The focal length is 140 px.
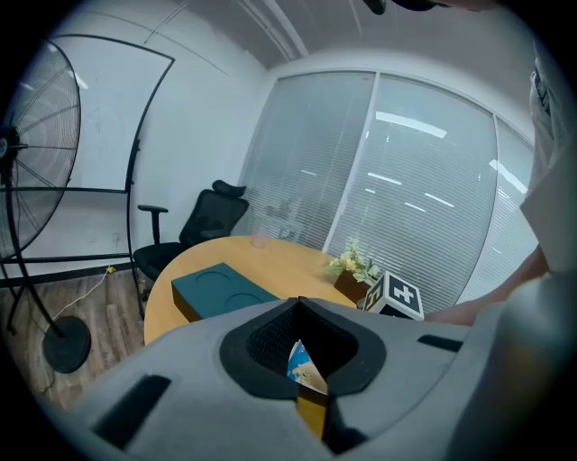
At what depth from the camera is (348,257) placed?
52.0 centimetres

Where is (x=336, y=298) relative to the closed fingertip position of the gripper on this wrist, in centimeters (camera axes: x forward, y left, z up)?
(35.9, -16.1, -20.1)

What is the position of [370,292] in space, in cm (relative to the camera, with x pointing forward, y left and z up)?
(19.4, -12.8, -10.0)

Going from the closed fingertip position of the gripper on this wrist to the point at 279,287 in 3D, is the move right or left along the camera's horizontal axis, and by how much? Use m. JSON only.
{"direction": "left", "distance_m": 0.050}

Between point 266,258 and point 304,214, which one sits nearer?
point 266,258

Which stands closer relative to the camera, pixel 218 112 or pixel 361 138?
pixel 361 138

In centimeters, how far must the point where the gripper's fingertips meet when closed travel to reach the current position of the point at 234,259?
45.7

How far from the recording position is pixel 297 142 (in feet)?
3.37

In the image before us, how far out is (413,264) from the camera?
0.69 m

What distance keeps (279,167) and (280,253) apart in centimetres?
78.3

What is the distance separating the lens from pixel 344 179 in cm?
88.7

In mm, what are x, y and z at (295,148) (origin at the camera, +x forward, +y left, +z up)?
(1041, -31, 698)

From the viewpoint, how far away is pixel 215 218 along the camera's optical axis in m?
1.08

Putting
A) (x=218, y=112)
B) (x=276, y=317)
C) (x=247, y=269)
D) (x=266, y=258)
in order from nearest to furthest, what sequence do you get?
(x=276, y=317), (x=247, y=269), (x=266, y=258), (x=218, y=112)

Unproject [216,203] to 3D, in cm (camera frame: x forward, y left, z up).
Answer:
(111.4, 66.6, 25.0)

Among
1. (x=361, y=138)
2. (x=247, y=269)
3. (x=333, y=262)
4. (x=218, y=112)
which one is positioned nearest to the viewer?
(x=247, y=269)

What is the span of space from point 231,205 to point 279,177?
487mm

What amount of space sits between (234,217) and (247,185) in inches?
14.96

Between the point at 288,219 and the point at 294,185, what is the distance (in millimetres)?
282

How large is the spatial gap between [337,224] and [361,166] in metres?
0.44

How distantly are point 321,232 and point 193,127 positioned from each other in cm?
141.5

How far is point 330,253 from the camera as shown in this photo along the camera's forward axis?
37.30 inches

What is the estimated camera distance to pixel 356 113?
0.79m

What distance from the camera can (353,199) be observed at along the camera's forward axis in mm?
858

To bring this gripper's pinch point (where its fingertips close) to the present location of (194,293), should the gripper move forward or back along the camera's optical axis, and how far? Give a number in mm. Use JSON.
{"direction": "forward", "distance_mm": 103}

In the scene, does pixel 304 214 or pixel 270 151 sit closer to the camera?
pixel 304 214

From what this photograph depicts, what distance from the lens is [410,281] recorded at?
696mm
